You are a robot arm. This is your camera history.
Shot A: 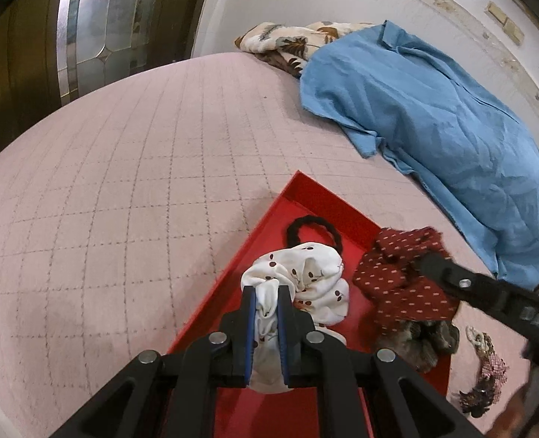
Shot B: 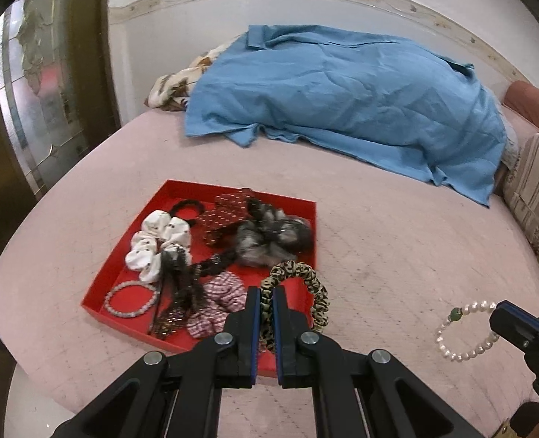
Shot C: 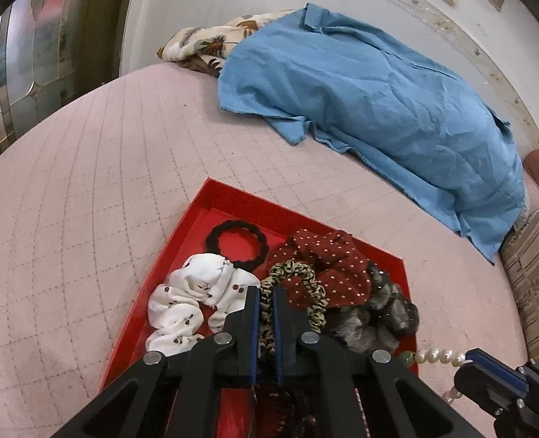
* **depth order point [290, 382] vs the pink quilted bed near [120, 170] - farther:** pink quilted bed near [120, 170]
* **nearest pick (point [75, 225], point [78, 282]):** point [78, 282]
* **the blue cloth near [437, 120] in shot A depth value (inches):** 14.2
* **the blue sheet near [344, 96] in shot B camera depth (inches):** 19.2
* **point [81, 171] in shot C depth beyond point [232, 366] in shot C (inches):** 5.4
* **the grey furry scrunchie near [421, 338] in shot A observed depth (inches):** 5.9
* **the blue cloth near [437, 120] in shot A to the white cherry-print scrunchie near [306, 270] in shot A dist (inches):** 18.8
